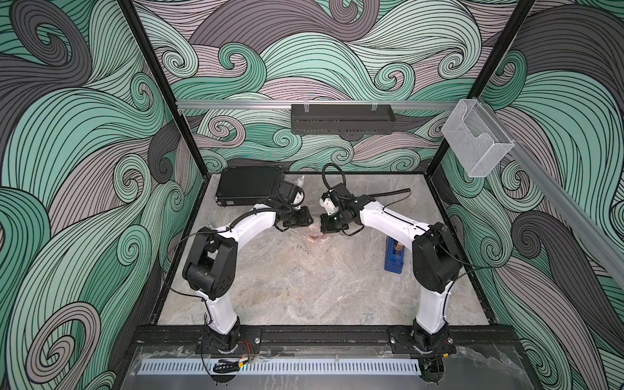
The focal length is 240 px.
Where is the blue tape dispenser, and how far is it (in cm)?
(394, 261), 85.8 cm
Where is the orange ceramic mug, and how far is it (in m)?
(312, 236), 0.882 m
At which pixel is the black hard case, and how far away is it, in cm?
(240, 181), 113.4 cm
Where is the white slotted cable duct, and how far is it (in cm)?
(146, 366), 70.9 cm
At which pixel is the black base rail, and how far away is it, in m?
(147, 340), 0.761 m
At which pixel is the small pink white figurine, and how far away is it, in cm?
(299, 182), 109.8 cm
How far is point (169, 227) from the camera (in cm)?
96.8
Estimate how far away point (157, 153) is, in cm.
88.8
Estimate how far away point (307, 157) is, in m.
1.207
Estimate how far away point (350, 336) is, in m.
0.770
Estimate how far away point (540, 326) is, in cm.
68.8
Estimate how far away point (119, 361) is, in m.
0.708
